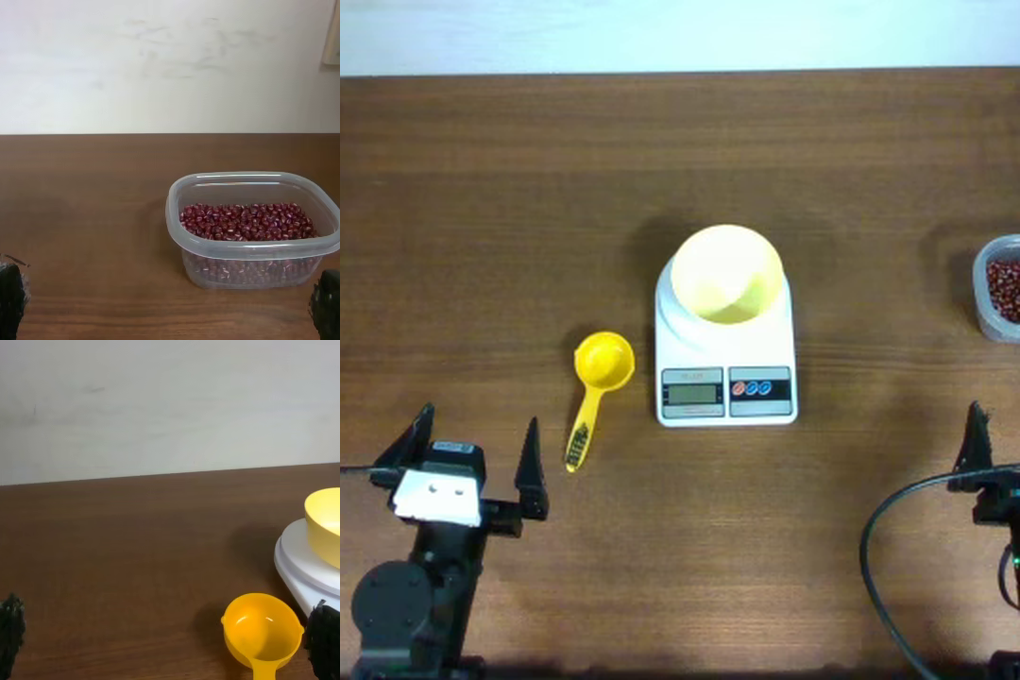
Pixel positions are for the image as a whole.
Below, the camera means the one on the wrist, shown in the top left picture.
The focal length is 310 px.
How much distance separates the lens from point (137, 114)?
23.92 inches

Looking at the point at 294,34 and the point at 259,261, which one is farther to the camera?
the point at 294,34

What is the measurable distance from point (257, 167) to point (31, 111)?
435 millimetres

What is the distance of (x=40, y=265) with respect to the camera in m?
0.318

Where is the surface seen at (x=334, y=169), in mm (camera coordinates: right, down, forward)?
(276, -1, 510)

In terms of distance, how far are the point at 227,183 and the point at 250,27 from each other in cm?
34.2

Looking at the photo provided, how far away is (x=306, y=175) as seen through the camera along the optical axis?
48.9 centimetres

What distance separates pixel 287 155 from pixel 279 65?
171 millimetres

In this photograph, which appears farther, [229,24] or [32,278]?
[229,24]

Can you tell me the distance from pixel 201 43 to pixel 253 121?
189 millimetres

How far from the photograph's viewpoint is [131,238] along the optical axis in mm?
357

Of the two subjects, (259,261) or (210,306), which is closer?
(259,261)

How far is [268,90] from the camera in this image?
1.956ft

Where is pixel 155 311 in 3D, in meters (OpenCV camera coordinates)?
(-0.013, 0.127, 0.275)

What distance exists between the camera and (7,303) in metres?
0.087

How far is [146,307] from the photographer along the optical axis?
27.8 centimetres

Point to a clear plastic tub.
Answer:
[256,267]

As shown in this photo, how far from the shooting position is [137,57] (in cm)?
55.3
